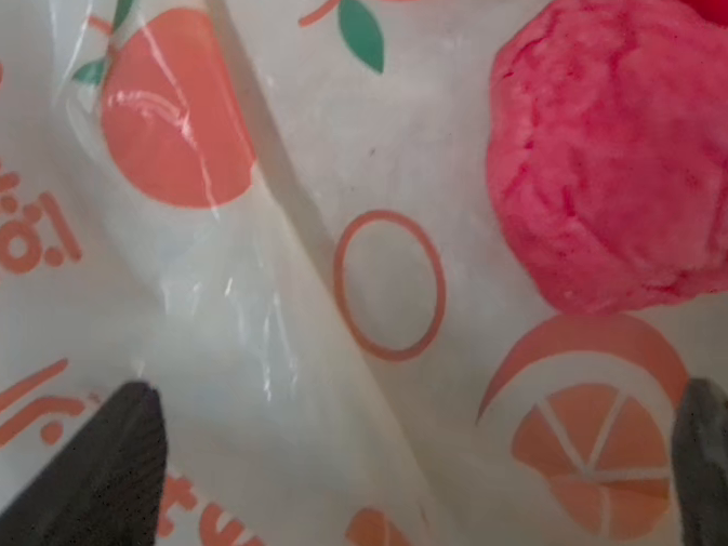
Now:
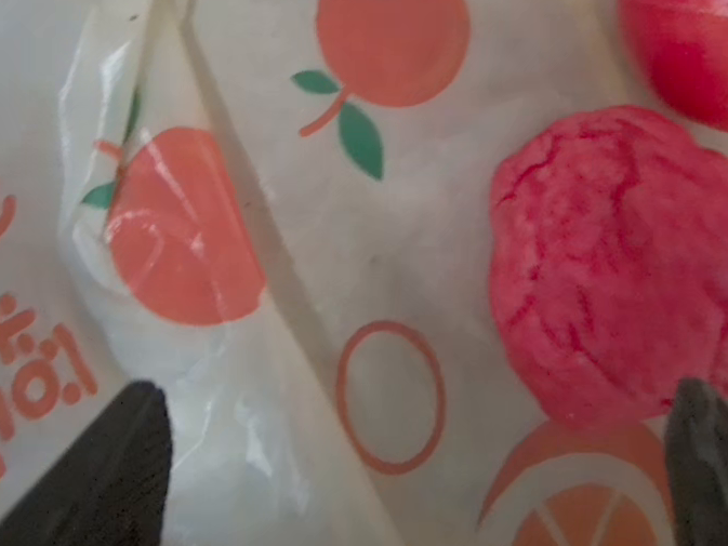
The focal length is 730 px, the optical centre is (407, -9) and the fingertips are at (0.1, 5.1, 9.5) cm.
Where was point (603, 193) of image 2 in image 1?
[600, 58]
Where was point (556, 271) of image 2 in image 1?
[551, 137]
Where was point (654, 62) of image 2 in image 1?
out of view
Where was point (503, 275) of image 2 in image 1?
[499, 149]
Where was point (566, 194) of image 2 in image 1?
[562, 61]
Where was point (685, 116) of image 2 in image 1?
[698, 13]
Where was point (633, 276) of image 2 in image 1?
[629, 136]
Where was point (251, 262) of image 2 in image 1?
[246, 148]
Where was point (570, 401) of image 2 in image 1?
[566, 274]
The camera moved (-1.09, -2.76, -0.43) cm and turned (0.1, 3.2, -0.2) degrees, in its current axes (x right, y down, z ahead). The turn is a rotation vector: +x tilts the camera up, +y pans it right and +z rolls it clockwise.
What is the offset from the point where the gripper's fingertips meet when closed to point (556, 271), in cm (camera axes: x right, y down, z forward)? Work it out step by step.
In image 1: (551, 137)
Lens distortion: small
Corrected for the turn = (551, 137) rotated by (-0.1, -3.2, 0.2) degrees = (509, 137)
Parallax in y = 137 - 271 = -134 px
Pixels from centre = 137 - (-9) = 146 px
Depth = (focal length × move down - pixels from centre × move ahead) / parallax = (730 × (-2.76) - 146 × (-0.43)) / (-134) = (-2014.8 - (-62.78)) / (-134) = -1952.02 / (-134) = 14.6 cm
Right of the camera ≈ 3.0 cm
Down from the camera ≈ 5.2 cm
Offset = (right, down, depth) - fingertips = (3.0, 5.2, 14.6) - (0.1, 5.1, 9.5) = (2.9, 0.1, 5.1) cm
Would closing now pinch that exact spot? no
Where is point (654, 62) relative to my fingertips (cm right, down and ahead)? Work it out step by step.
In image 1: out of view, so can't triangulate
Depth by eye ≈ 21.3 cm
Right of the camera ≈ 7.2 cm
Down from the camera ≈ 1.9 cm
Offset = (right, down, depth) - fingertips = (7.2, 1.9, 21.3) - (0.1, 5.1, 9.5) = (7.1, -3.2, 11.8) cm
Would closing now pinch that exact spot? no
